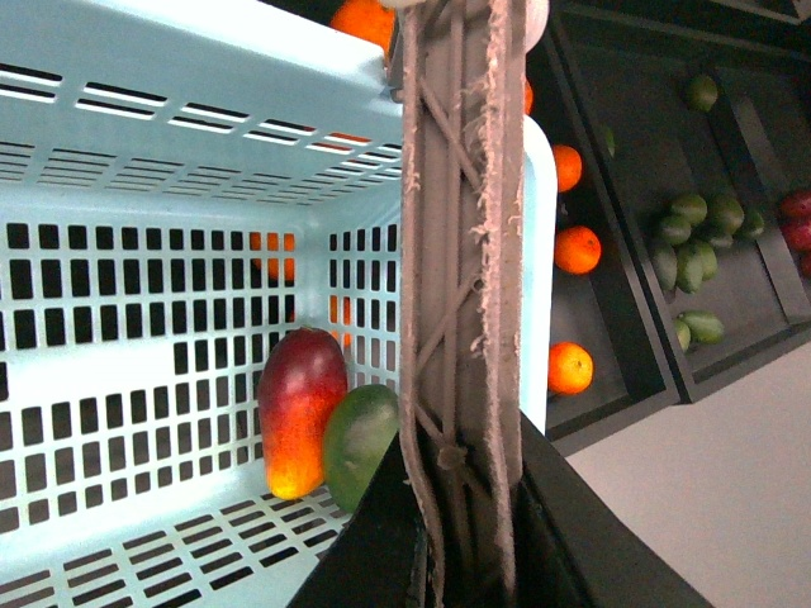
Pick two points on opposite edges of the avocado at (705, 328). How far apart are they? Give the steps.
Physical size ≈ 6.5 cm
Endpoints: (693, 311), (715, 342)
Apparent size = √((715 - 693)² + (342 - 311)²) = 38 px
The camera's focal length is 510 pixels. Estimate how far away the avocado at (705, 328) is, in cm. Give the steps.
Distance = focal length × physical size / apparent size = 510 × 6.5 / 38 = 87.2 cm
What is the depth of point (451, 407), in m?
0.070
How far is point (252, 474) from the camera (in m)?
0.359
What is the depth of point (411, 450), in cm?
7.1
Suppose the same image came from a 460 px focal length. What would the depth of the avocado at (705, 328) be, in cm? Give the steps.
Distance = focal length × physical size / apparent size = 460 × 6.5 / 38 = 78.7 cm
